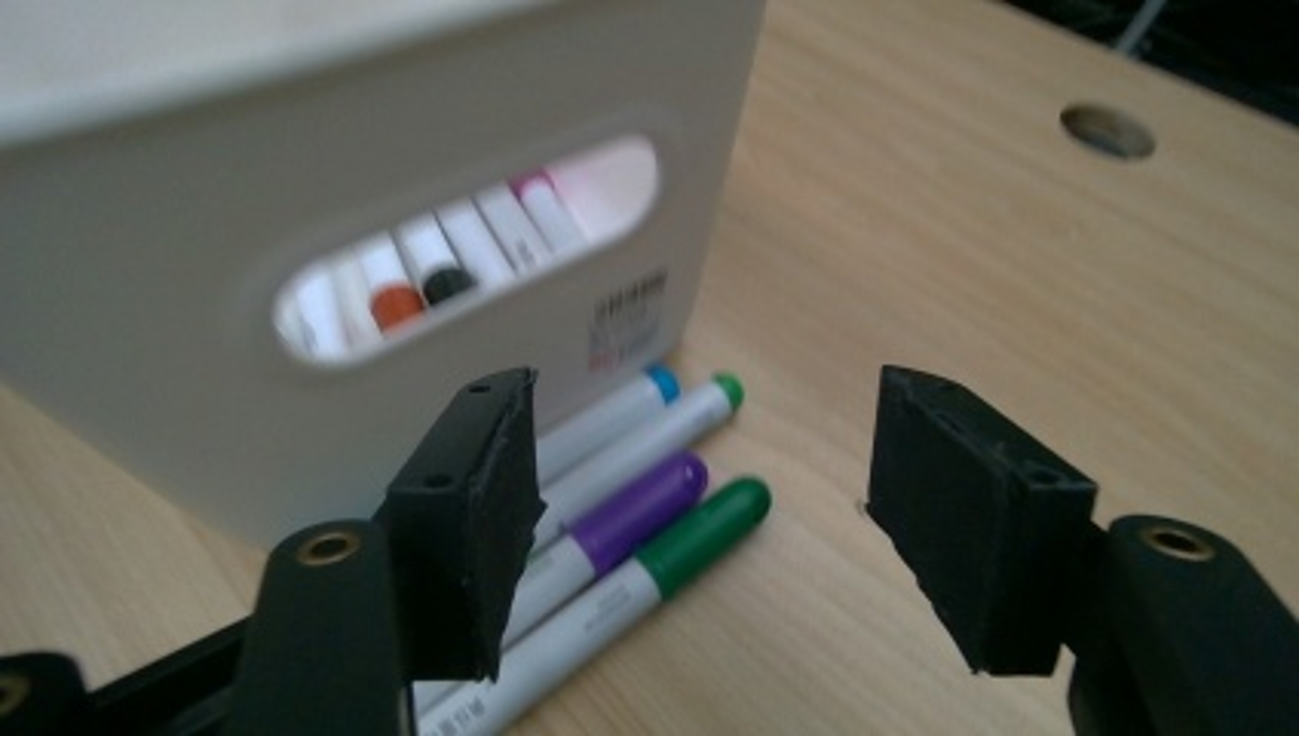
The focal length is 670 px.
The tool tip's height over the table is 103 mm.
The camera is 198 mm above the table.
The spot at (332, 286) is 22 mm above the table.
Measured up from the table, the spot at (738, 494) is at 16 mm.
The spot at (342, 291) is 22 mm above the table.
